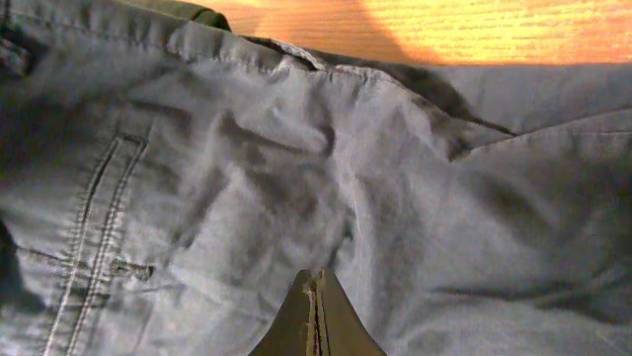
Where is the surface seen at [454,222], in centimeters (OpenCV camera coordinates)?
(7.8, 2.6, 17.6)

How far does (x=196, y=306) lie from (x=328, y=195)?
11.4 cm

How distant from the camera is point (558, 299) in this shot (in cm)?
14.4

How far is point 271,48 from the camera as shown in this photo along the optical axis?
9.29 inches

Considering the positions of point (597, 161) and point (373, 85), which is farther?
point (373, 85)

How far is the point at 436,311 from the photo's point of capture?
17.0cm

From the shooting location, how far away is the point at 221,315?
8.19 inches

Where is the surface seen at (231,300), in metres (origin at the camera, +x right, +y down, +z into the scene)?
(-0.053, 0.080, 0.208)

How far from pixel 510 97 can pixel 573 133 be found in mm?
36

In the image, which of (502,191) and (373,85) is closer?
(502,191)

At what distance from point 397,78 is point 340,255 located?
0.395 ft

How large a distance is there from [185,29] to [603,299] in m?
0.291

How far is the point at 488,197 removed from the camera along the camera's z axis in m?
0.169

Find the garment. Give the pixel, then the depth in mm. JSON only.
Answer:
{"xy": [247, 169], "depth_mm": 222}

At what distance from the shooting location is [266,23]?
0.335 metres

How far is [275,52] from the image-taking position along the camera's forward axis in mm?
234

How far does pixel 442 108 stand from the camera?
7.77 inches

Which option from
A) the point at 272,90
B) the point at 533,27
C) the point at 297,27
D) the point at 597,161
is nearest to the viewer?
the point at 597,161
